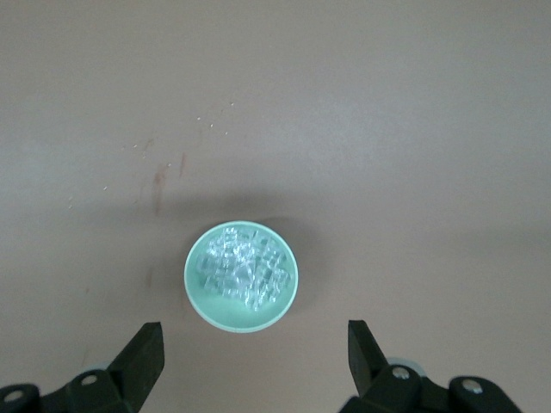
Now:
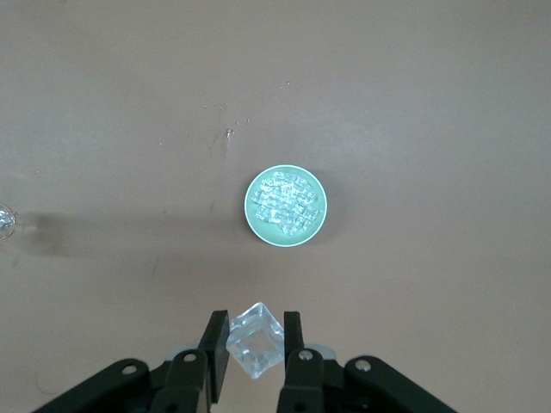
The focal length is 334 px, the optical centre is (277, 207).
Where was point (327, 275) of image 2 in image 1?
[311, 352]
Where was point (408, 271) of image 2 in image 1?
[417, 336]
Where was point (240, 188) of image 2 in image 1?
[182, 251]
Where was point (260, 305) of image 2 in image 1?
moved
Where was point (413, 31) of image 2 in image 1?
[393, 18]
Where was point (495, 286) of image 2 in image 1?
[534, 345]
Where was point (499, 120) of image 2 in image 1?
[521, 128]
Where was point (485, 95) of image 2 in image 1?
[498, 96]
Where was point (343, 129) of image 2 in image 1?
[311, 159]
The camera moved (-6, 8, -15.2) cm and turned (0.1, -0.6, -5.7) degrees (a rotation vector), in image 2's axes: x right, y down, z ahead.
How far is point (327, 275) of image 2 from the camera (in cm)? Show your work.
Match in image 1: (311, 352)
Lens distortion: small
With the camera's turn undone = (311, 352) rotated by (-0.1, 0.6, 5.7) degrees = (300, 356)
Parallax in y = 356 - 275 = 81 px
Pixels from centre = 356 - 207 = 149 px
Depth = (focal length · move down - pixels from centre · move ahead) / parallax = (334 · 8 - 149 · (-15.2)) / 81 = (2672 - (-2264.8)) / 81 = 4936.8 / 81 = 60.9 cm
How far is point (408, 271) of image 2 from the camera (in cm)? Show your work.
Match in image 1: (417, 336)
Lens distortion: small
With the camera's turn undone = (417, 336) rotated by (-0.1, 0.6, 5.7) degrees = (408, 351)
Parallax in y = 351 - 271 = 80 px
Pixels from centre = 351 - 207 = 144 px
Depth = (focal length · move down - pixels from centre · move ahead) / parallax = (334 · 8 - 144 · (-15.2)) / 80 = (2672 - (-2188.8)) / 80 = 4860.8 / 80 = 60.8 cm
